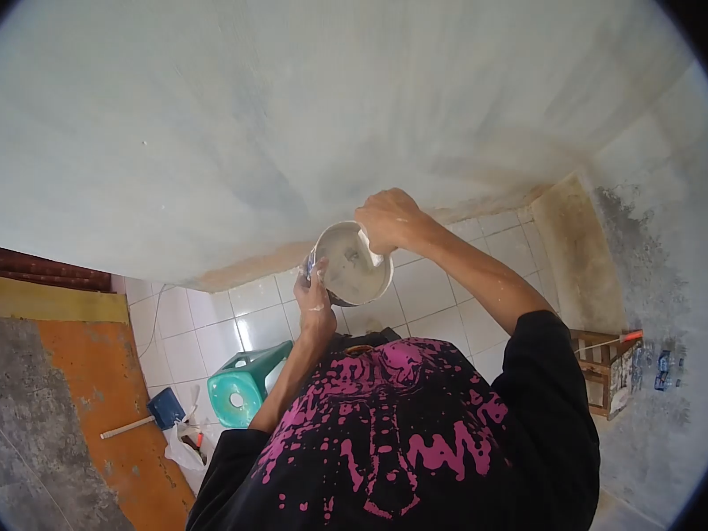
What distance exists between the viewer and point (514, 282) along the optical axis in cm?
30.0

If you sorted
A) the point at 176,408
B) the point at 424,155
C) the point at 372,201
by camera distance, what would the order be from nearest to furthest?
1. the point at 372,201
2. the point at 424,155
3. the point at 176,408

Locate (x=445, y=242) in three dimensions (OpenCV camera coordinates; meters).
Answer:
(0.111, -0.027, 0.316)

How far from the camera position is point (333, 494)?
159mm

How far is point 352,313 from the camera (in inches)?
55.06

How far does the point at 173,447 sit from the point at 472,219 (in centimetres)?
213.5

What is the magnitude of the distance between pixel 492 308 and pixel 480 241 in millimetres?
1285

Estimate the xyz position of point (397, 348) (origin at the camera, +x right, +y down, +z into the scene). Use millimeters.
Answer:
(64, 121, 385)

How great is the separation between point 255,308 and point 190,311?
1.348ft

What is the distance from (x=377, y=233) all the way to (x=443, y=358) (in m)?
0.200

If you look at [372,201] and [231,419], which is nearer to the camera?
[372,201]

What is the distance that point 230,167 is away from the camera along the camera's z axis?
1.543 feet

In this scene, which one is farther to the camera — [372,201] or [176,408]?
[176,408]

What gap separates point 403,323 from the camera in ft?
4.395

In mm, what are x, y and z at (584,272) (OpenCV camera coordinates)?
(1285, 23, 1110)

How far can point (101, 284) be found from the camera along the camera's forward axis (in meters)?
1.216

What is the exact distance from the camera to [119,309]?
123.2 centimetres

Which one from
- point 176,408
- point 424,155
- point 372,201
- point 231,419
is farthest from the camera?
point 176,408

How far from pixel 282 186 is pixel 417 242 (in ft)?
1.370

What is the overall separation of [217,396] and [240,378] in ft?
0.476

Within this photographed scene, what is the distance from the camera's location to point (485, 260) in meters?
0.313

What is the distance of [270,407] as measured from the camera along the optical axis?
0.381 m
